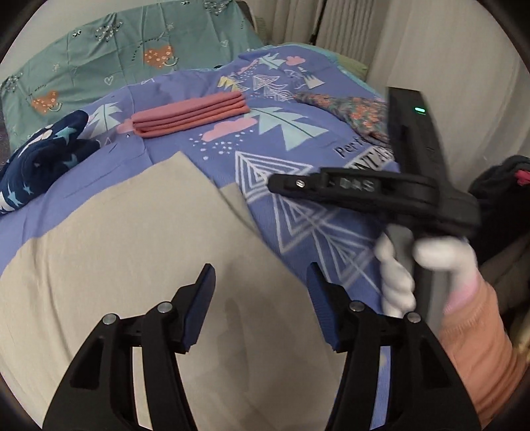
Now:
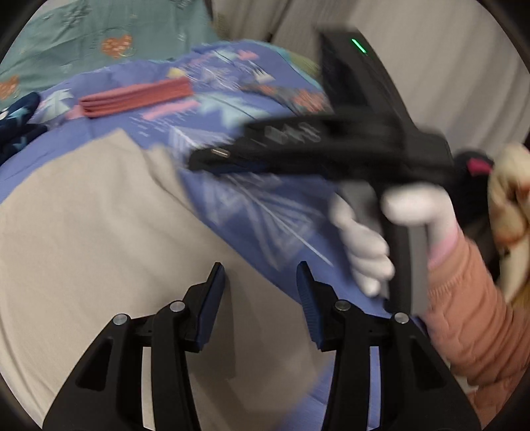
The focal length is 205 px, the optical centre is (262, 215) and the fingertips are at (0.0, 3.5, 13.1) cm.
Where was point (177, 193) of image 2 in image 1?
[247, 221]
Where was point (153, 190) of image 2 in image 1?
[223, 219]
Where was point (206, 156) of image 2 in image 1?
[284, 182]
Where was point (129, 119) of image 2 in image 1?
[188, 141]
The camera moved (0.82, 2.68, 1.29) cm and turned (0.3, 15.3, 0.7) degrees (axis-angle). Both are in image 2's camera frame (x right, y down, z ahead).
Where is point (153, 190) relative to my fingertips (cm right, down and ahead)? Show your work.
Same point in image 1: (223, 219)
Lens distortion: too large to triangulate
Estimated depth ≈ 14.6 cm
Right of the camera ≈ -8.8 cm
Down from the camera ≈ -2.1 cm
Offset = (right, down, depth) − fingertips = (-8.8, -2.1, 14.6) − (0.0, 3.5, 13.1) = (-8.8, -5.6, 1.5) cm
Between the fingers? no
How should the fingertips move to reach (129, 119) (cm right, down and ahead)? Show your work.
Same point in image 1: (188, 141)
Lens distortion: too large to triangulate
Estimated depth ≈ 21.0 cm
Right of the camera ≈ -17.9 cm
Down from the camera ≈ -12.9 cm
Offset = (right, down, depth) − fingertips = (-17.9, -12.9, 21.0) − (0.0, 3.5, 13.1) = (-17.9, -16.4, 7.9) cm
Between the fingers? no
